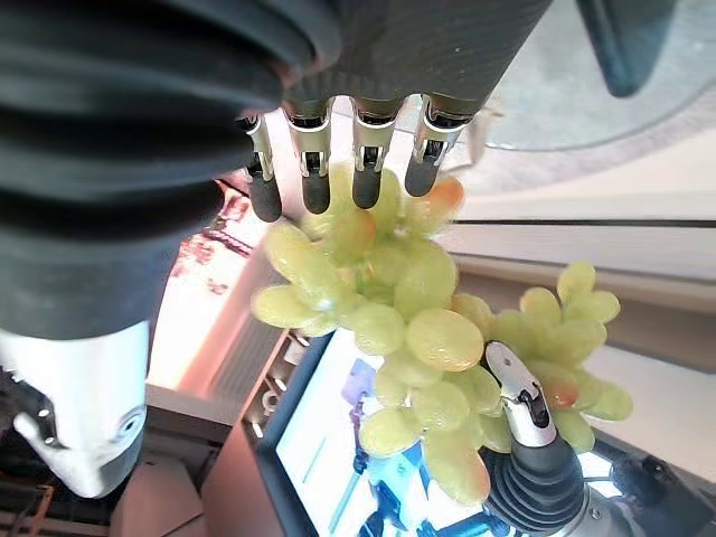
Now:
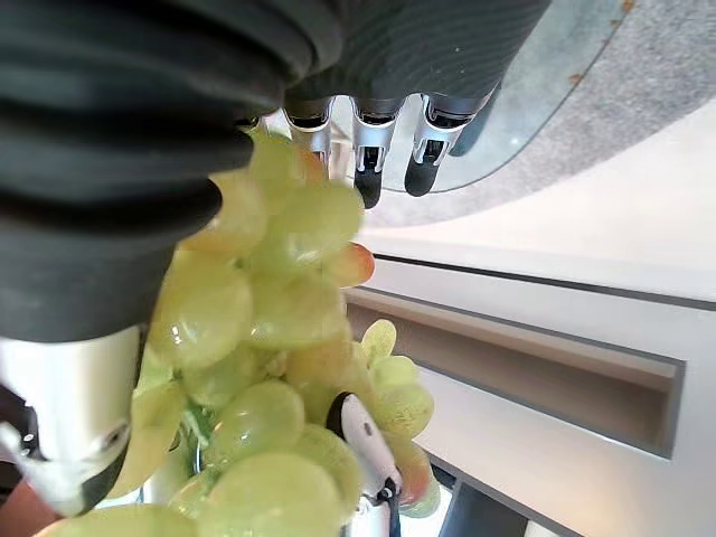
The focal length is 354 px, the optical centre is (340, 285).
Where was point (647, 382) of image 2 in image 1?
out of view
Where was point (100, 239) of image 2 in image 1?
on the gripper
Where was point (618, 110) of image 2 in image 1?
out of view
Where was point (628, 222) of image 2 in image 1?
out of view
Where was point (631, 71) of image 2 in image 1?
out of view
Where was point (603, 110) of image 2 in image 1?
out of view
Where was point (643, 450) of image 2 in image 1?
out of view
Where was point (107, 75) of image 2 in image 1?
on the gripper
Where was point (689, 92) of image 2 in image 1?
out of view
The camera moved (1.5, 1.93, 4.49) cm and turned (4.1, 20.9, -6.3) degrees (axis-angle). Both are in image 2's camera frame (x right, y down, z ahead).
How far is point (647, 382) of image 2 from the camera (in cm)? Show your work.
In image 1: out of view, so can't triangulate
Estimated depth ≈ 107.8 cm
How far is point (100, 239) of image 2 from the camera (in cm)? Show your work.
In image 1: it moves with the camera, so can't triangulate
Estimated depth ≈ 5.1 cm
